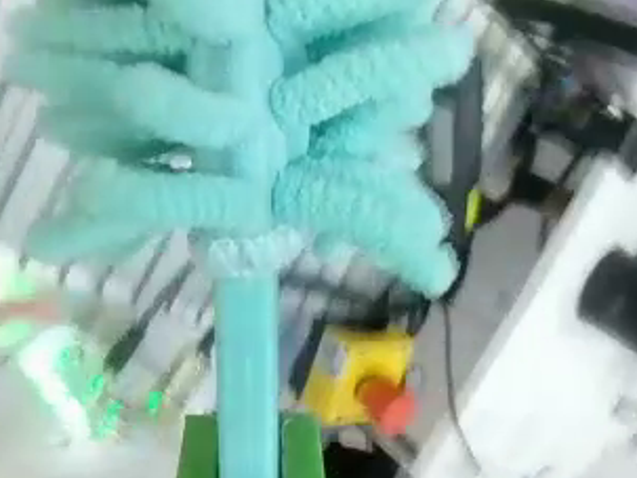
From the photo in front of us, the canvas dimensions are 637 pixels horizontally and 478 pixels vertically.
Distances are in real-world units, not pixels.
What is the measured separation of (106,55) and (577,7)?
1.242 feet

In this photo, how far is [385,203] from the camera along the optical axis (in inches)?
4.20

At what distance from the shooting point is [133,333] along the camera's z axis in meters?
0.496

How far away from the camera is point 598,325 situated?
0.690 m

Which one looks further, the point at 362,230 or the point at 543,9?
the point at 543,9

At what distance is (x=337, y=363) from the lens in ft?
2.019

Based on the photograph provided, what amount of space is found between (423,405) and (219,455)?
1.866 ft

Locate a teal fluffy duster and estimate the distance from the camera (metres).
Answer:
[238,5], 0.095 metres

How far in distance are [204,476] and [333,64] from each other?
0.069 meters

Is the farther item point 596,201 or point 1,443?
point 596,201

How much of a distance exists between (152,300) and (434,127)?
0.257m

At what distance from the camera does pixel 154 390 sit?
488 mm

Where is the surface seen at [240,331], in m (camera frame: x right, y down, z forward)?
(-0.011, 0.014, 0.111)

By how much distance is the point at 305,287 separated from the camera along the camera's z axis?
1.956 feet

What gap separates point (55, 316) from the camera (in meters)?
0.465

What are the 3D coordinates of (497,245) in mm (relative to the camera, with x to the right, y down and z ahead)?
(162, 5, 677)

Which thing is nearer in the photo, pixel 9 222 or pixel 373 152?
pixel 373 152

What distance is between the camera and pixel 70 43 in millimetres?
99
